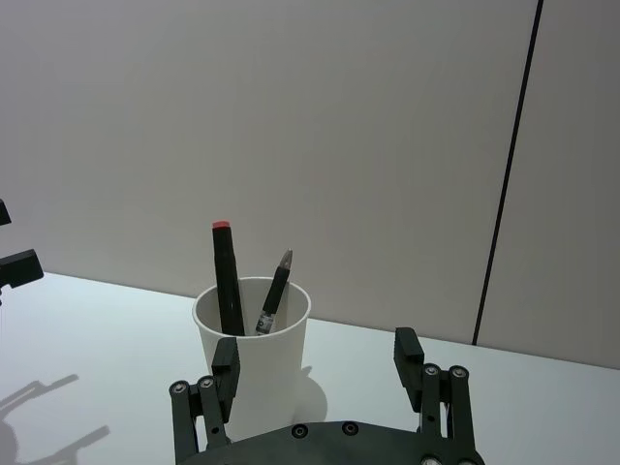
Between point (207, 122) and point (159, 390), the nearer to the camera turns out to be point (159, 390).
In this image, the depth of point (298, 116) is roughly 398 millimetres.
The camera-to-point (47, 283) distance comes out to 535 millimetres.
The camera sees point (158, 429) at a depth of 321 millimetres.
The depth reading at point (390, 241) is 417 millimetres.
